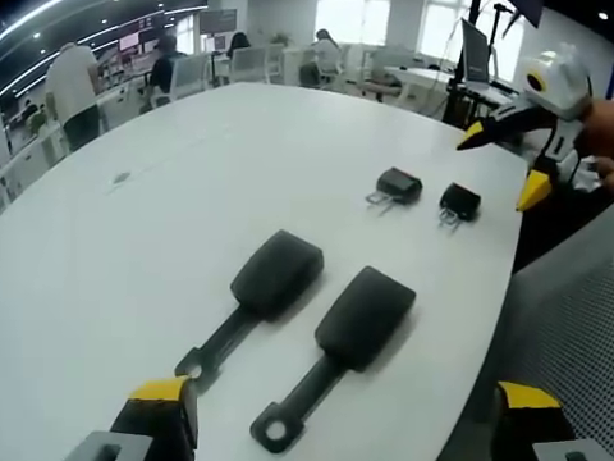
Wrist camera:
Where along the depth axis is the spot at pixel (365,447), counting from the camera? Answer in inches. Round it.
Around 5 in.
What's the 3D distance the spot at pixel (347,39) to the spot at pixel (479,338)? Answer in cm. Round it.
approx 440 cm
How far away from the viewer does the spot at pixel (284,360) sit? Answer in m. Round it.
I'd estimate 0.18 m.
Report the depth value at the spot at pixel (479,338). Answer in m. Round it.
The spot at pixel (479,338) sits about 0.19 m away.
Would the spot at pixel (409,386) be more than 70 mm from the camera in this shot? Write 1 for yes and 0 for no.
1
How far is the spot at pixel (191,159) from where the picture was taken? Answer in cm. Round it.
Maybe 42 cm.
